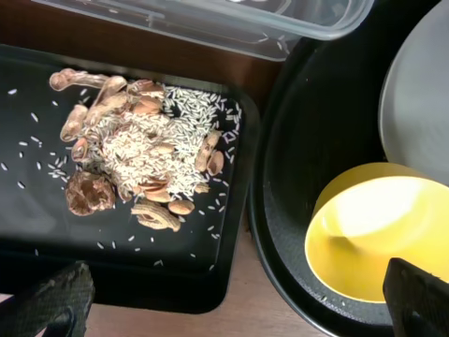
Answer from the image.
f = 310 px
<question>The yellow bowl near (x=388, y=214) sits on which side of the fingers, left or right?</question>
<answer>right</answer>
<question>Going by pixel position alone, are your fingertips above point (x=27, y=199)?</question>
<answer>no</answer>
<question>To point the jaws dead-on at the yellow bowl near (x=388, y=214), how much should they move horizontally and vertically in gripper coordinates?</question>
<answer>132 mm right, 83 mm down</answer>
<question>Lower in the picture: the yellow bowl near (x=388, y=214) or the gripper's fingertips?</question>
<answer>the gripper's fingertips</answer>
